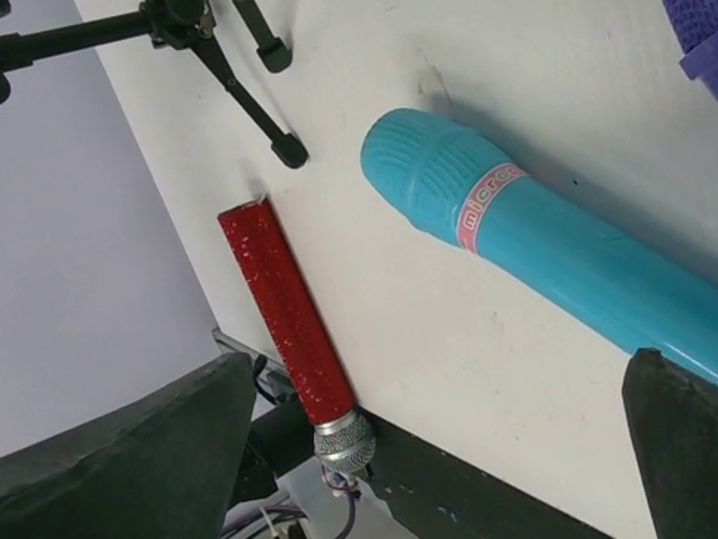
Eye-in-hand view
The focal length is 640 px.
depth reading for the cyan microphone at (x=618, y=280): 7.8 in.
3D distance between the surface at (x=246, y=292) and the cyan microphone at (x=618, y=280): 20.4 in.
the surface at (x=610, y=296) z-depth: 7.8 in.
3D distance between the surface at (x=388, y=511) and the surface at (x=332, y=314): 8.9 in.
the surface at (x=332, y=314) camera distance: 19.6 in.
d(the surface at (x=717, y=171), the surface at (x=610, y=296)): 2.0 in.
